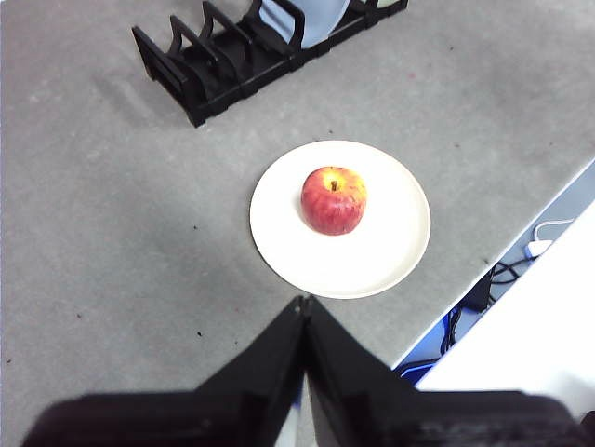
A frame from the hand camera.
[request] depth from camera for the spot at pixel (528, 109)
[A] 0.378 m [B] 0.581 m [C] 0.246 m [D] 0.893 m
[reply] [B]
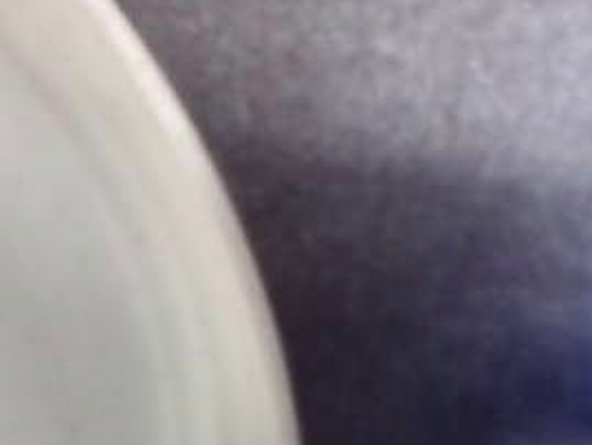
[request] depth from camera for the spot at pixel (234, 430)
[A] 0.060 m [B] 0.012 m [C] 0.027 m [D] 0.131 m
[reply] [D]
